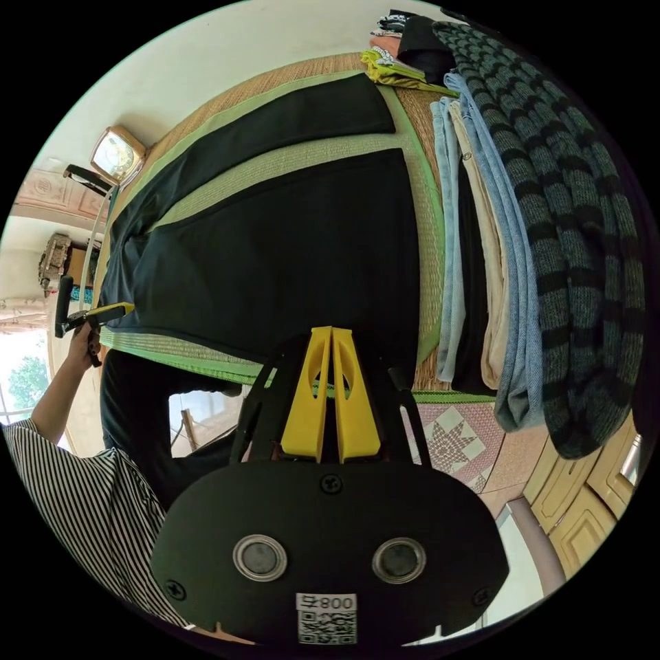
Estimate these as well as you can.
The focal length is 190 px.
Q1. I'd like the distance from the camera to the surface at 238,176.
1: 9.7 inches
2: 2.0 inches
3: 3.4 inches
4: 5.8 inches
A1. 1

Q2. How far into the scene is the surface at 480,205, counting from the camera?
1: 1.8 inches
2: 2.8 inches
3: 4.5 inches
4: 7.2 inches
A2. 3

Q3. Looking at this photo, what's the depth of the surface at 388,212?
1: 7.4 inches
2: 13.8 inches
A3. 1

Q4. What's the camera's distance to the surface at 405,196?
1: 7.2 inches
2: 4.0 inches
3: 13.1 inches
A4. 1

